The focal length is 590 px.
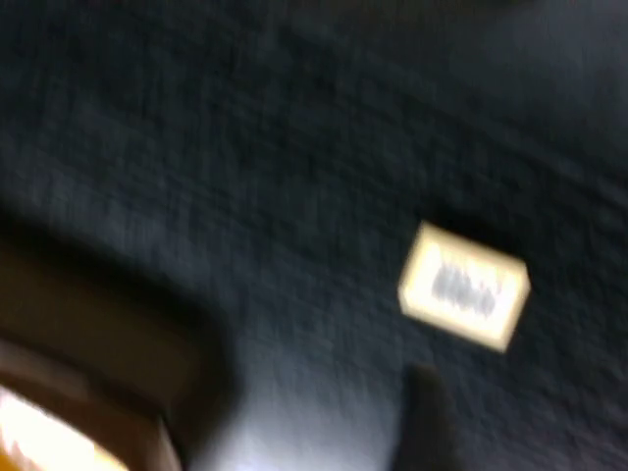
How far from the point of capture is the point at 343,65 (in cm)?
19.5

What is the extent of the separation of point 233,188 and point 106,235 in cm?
4.7

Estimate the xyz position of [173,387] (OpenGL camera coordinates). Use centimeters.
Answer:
(-4.9, -4.9, -21.1)

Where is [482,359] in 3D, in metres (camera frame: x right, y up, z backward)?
(0.058, -0.038, -0.205)

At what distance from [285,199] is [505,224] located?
74 mm

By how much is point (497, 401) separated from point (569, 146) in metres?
0.09

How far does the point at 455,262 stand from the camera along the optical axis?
193 mm

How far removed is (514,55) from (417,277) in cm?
7.8

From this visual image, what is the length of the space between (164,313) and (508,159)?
0.420 ft

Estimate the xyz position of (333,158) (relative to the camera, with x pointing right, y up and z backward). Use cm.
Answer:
(0.7, 3.0, -19.9)

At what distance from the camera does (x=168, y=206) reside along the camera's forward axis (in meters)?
0.20

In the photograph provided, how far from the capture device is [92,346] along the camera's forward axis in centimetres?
21.0

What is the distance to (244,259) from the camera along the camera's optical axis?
0.673 feet

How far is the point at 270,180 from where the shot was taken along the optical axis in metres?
0.20

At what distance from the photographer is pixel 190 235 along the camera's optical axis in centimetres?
20.5

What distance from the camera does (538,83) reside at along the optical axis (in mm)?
193

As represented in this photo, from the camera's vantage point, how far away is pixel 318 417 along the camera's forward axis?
21.2 cm

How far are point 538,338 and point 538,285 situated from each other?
0.71 inches
